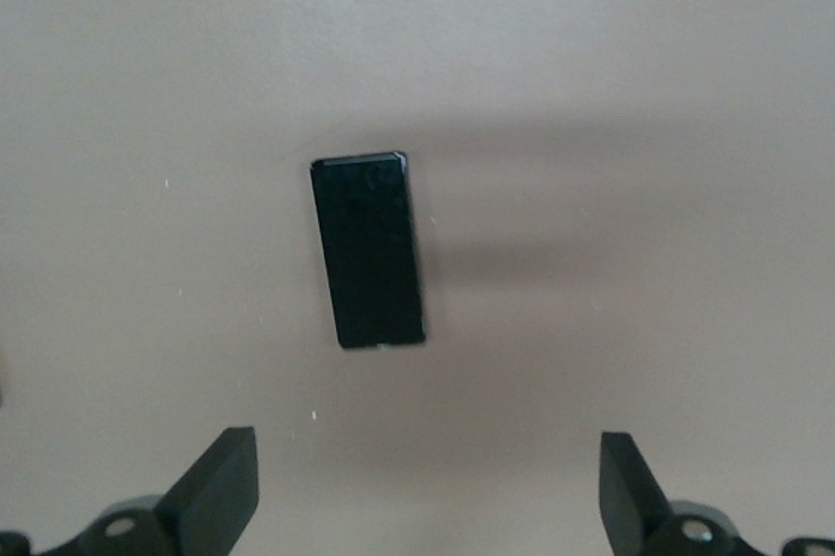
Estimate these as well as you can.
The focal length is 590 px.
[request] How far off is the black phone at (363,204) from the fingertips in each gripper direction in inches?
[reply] From the current fingertip position, the black phone is reached by moving 2.7 in left, 1.9 in up and 11.4 in forward.
